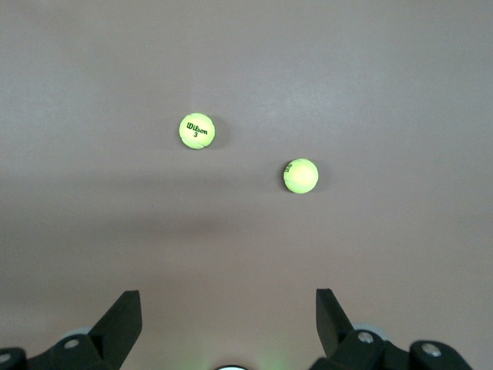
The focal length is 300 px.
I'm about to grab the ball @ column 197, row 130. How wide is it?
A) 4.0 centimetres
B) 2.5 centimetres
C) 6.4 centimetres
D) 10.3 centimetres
C)

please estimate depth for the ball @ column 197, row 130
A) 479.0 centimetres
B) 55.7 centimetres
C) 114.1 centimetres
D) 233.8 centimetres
B)

